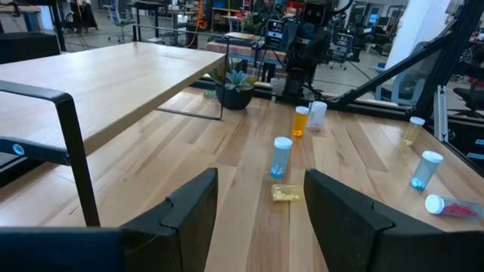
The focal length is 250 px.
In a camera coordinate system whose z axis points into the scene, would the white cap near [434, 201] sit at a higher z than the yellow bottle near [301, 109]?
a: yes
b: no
b

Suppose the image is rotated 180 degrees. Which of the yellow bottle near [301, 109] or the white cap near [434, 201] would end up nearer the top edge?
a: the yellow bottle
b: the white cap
b

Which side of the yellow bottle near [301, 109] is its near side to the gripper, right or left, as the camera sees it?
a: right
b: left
b

